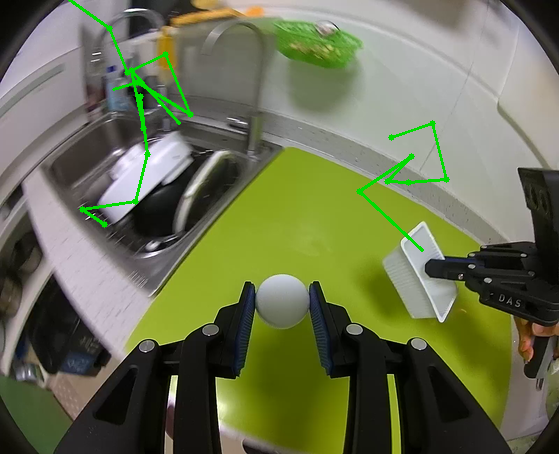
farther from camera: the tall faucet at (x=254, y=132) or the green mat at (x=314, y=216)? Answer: the tall faucet
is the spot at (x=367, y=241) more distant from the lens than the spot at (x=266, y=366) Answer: yes
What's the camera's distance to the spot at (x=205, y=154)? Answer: 42.9 cm from the camera.
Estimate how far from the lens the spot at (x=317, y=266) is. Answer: Roughly 29.0 cm.
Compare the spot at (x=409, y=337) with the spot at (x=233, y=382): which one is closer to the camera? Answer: The spot at (x=233, y=382), by the look of it.
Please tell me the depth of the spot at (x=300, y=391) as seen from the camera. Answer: Its depth is about 18.9 cm.
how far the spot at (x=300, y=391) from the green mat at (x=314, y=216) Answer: The distance is about 25.7 cm.
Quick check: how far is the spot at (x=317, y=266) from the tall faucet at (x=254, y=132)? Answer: About 29.1 cm.
